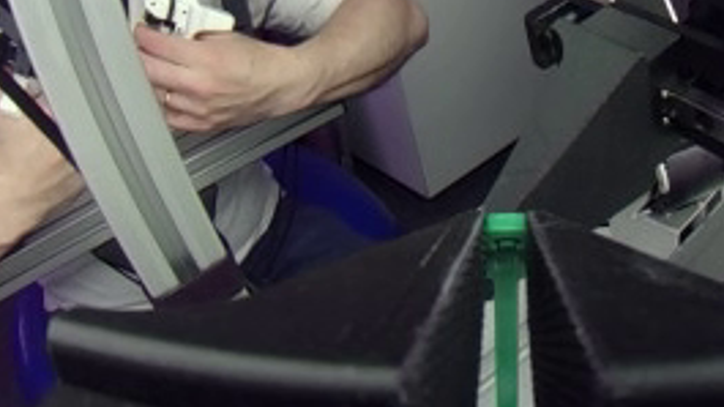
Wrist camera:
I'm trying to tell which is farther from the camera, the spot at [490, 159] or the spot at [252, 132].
the spot at [490, 159]
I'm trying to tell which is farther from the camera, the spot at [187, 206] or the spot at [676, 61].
the spot at [187, 206]
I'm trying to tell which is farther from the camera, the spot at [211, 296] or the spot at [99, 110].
the spot at [211, 296]
